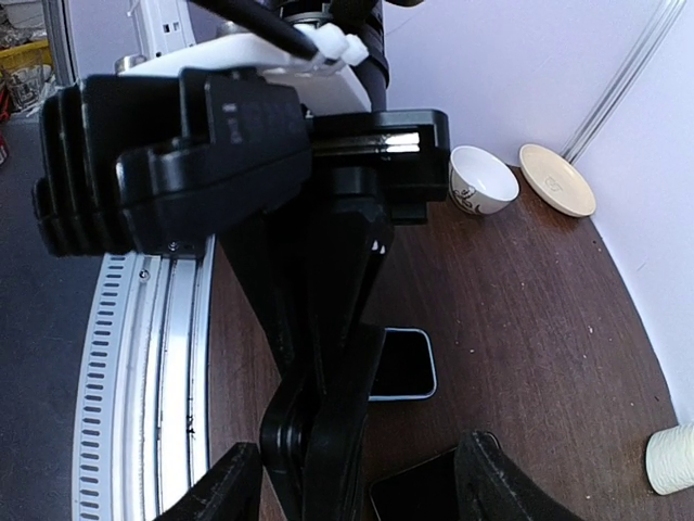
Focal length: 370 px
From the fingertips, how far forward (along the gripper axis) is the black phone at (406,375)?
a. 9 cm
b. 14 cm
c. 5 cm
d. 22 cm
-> d
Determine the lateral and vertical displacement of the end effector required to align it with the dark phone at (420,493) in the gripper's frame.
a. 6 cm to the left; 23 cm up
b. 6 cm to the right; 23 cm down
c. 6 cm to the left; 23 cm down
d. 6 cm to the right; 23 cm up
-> b
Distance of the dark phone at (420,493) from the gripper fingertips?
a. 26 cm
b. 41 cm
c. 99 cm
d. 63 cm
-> a
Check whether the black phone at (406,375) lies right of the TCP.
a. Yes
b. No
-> a
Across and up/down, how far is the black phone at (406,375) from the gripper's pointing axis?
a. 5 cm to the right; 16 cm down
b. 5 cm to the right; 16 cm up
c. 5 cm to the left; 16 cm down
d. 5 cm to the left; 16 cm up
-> a
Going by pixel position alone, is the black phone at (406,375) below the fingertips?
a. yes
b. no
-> b
